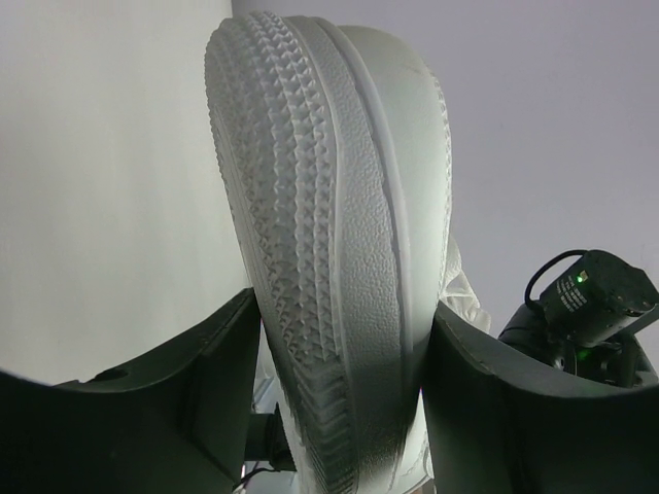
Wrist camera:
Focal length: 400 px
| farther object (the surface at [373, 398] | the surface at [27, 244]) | The surface at [27, 244] |
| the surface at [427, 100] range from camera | 9 cm |
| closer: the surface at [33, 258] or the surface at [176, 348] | The surface at [176, 348] |
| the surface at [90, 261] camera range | 34 cm |
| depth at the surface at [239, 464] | 11 cm |
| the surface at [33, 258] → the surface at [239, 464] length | 26 cm |
